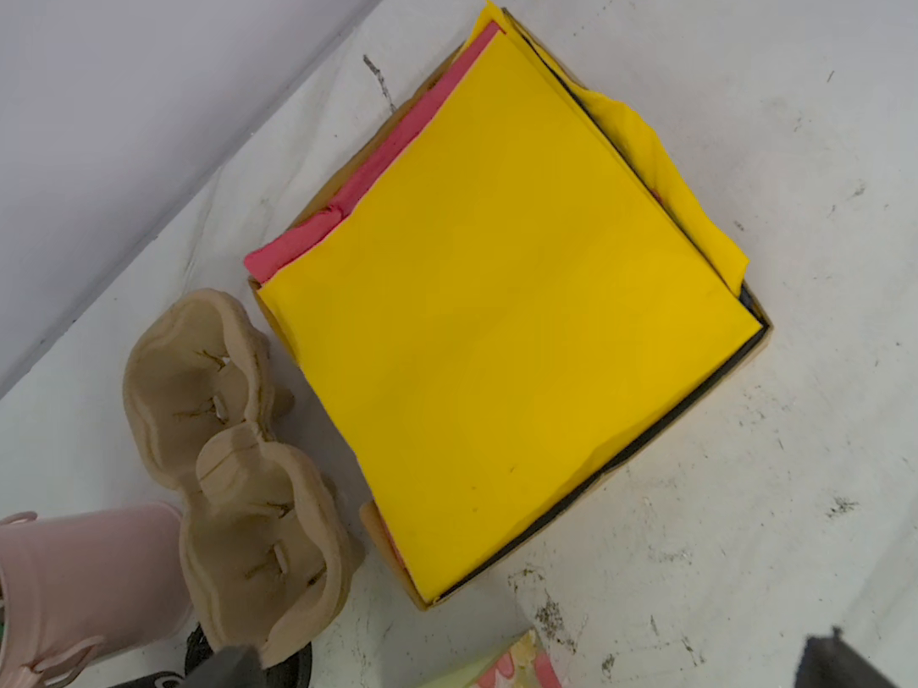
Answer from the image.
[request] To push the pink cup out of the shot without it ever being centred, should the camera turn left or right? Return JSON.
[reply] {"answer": "right"}
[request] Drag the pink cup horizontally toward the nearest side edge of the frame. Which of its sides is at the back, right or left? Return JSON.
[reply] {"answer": "right"}
